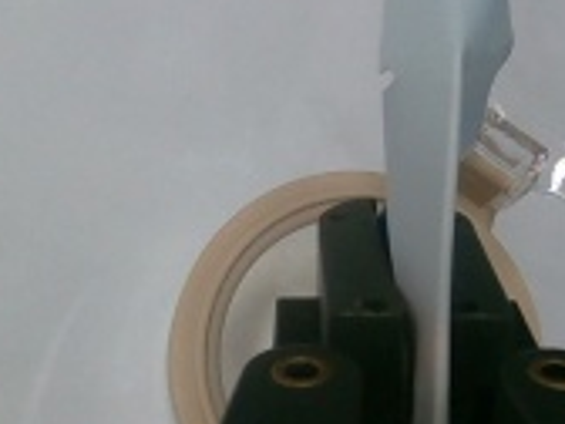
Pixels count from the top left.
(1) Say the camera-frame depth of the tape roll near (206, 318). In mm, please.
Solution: 149 mm
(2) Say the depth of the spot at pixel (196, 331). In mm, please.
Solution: 149 mm
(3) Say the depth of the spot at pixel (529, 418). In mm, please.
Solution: 68 mm
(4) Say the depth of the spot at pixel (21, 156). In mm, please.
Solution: 247 mm
